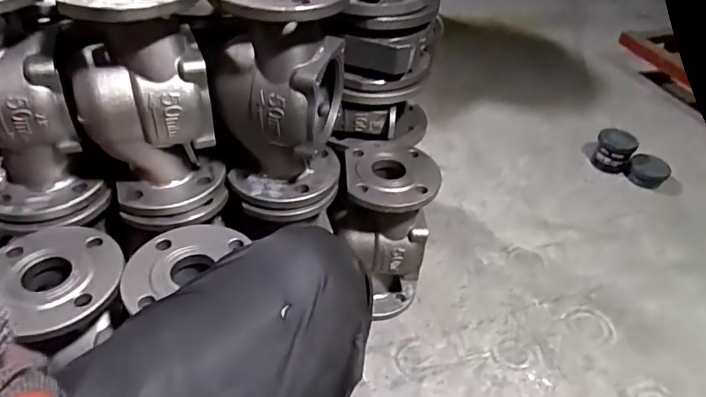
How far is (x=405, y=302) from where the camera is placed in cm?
91.3

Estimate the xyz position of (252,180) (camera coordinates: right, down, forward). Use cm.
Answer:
(-14.0, -2.5, 70.3)

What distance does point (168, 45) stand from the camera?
0.55m

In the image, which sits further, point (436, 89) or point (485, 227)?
point (436, 89)

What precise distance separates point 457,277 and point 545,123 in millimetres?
730

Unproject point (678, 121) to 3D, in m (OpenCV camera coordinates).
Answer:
(0.989, -0.236, 1.536)

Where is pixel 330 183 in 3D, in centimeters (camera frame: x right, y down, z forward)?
(-3.1, -2.1, 70.3)

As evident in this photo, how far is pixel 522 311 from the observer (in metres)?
0.93

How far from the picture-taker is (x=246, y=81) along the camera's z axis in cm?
58.6

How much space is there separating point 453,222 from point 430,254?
11.8 centimetres

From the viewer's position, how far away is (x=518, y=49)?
1.66m

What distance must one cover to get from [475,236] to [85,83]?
0.78 meters

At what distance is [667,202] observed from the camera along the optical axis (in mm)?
1199

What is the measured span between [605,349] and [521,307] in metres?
0.15

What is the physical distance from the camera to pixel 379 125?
833 millimetres

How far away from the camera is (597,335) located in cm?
90.0

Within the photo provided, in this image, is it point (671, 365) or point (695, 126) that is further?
point (695, 126)

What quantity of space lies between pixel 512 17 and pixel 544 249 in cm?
96.4

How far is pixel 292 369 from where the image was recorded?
33.8 centimetres

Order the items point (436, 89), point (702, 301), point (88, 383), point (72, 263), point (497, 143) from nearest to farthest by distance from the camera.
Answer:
1. point (88, 383)
2. point (72, 263)
3. point (702, 301)
4. point (497, 143)
5. point (436, 89)

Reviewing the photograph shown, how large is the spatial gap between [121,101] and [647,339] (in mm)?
928

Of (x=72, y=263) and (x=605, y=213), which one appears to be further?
(x=605, y=213)

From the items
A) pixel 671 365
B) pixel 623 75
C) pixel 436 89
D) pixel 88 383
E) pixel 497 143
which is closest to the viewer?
pixel 88 383
